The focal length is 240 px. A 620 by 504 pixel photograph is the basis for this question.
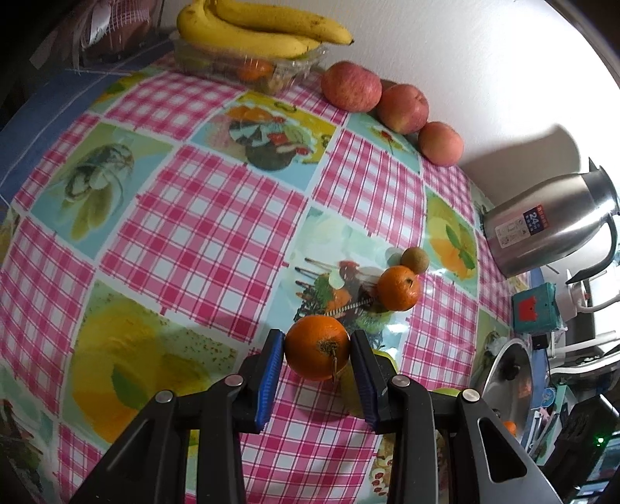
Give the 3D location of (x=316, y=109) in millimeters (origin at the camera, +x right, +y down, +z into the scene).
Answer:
(3, -196, 236)

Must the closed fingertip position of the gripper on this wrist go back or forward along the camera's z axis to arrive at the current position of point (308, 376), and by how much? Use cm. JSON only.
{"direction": "back", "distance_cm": 1.8}

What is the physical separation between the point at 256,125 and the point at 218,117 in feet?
0.13

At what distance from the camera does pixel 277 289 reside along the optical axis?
0.533 feet

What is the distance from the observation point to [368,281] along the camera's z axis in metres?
0.19

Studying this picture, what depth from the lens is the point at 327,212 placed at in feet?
0.64

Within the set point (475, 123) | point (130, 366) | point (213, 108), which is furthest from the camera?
point (475, 123)

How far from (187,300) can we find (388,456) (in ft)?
0.68

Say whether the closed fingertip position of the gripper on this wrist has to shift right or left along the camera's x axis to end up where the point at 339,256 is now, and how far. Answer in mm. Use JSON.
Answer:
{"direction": "right", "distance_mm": 20}

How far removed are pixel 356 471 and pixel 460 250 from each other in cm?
27.0

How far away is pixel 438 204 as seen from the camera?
266 mm

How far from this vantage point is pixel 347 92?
222 millimetres

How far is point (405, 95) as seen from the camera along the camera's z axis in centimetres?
23.4

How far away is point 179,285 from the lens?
0.447 feet

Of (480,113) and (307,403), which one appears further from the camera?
(480,113)

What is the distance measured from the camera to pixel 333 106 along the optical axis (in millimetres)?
254

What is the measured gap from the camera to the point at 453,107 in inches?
10.00

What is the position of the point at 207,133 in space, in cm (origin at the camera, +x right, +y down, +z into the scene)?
(-9.5, -12.5, 17.0)

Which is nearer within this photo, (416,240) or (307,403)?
(307,403)

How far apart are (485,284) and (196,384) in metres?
0.35

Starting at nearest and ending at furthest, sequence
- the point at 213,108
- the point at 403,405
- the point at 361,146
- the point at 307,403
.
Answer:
1. the point at 403,405
2. the point at 307,403
3. the point at 213,108
4. the point at 361,146

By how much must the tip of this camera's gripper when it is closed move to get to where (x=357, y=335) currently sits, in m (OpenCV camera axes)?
(0.020, -0.006, -0.024)

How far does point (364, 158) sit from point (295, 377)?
0.727 feet

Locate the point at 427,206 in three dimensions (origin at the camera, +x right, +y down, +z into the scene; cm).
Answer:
(13.5, -8.0, 25.3)

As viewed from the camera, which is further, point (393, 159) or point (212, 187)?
point (393, 159)

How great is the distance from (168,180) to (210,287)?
93 millimetres

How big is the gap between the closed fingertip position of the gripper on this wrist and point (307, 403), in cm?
5.8
